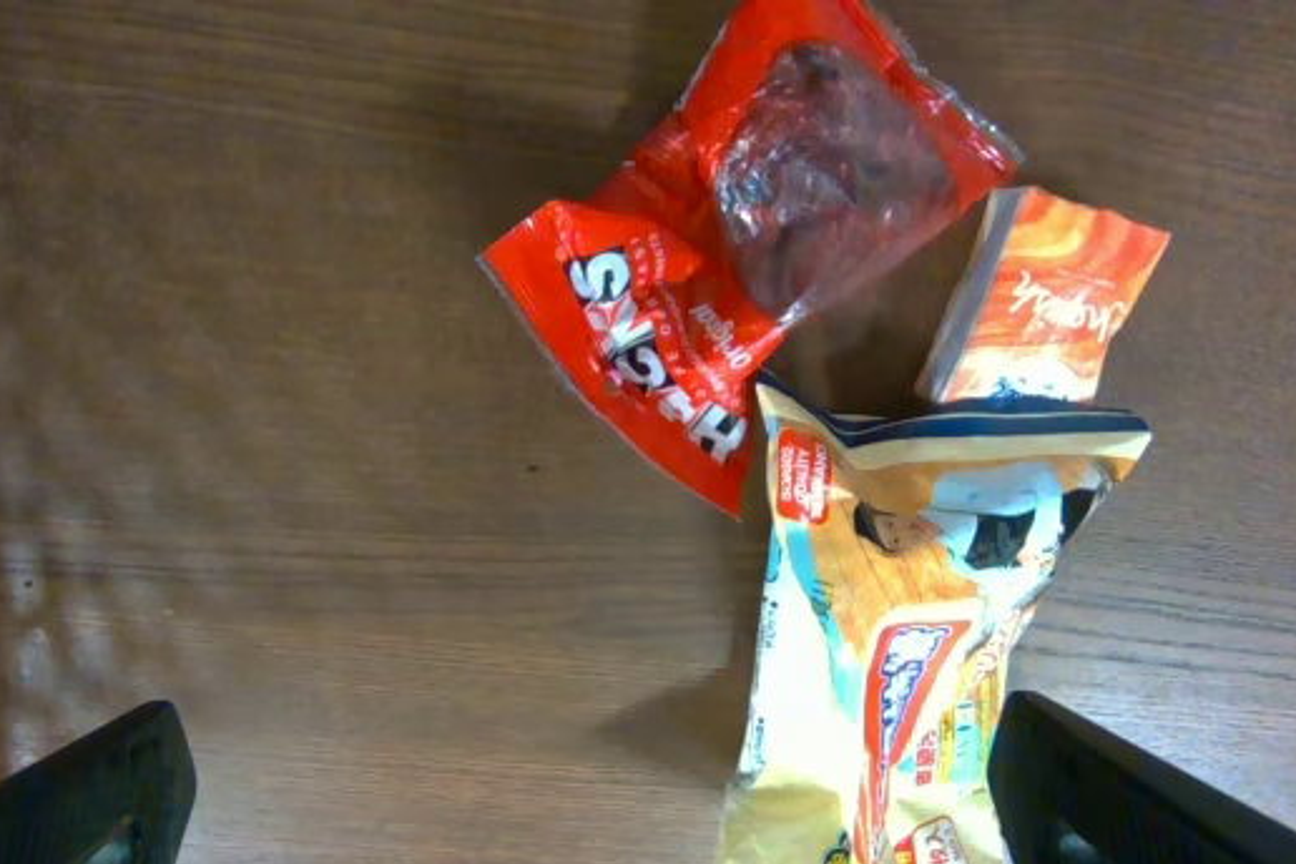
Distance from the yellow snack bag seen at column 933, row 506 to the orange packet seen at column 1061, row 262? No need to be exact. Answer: approx. 0.09 m
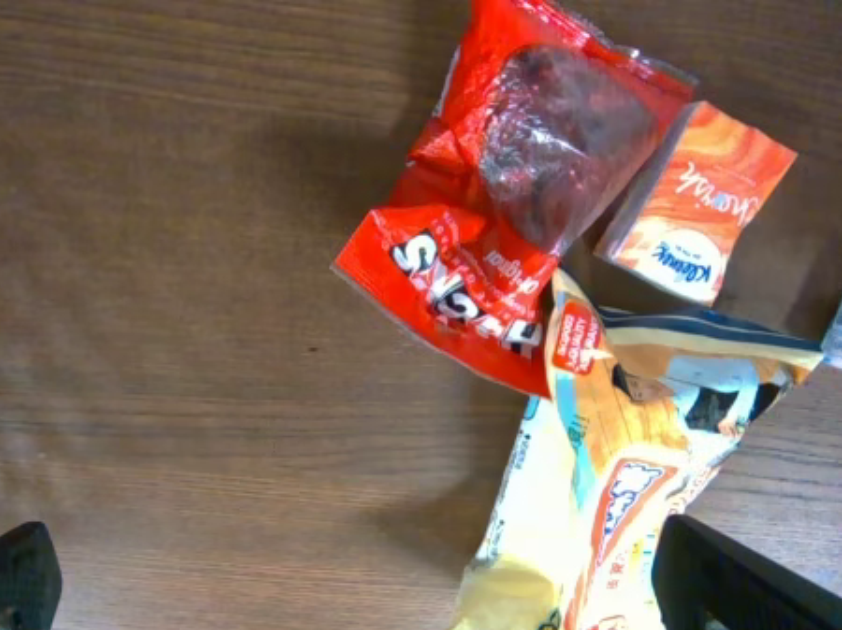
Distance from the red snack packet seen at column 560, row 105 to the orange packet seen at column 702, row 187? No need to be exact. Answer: approx. 0.07 m
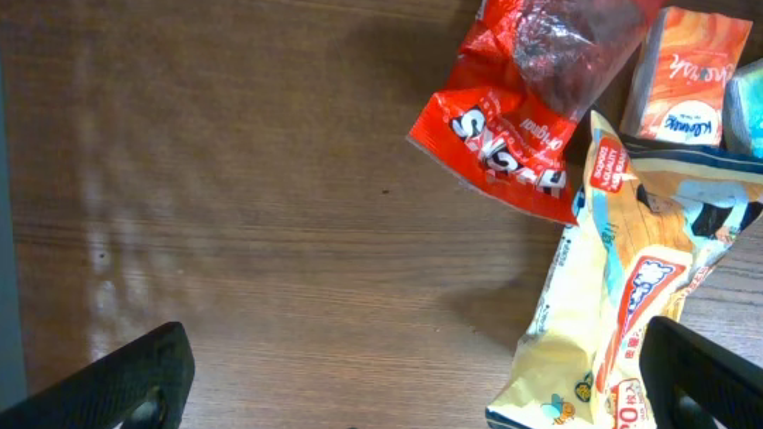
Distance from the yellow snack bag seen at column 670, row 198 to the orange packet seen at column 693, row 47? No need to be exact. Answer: approx. 0.09 m
